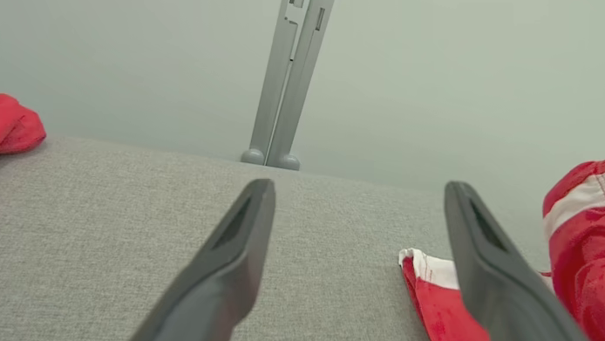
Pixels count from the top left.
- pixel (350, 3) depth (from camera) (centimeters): 66.5
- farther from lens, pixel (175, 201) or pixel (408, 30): pixel (408, 30)
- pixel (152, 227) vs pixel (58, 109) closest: pixel (152, 227)
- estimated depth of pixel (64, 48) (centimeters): 65.2
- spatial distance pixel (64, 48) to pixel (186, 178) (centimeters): 40.4
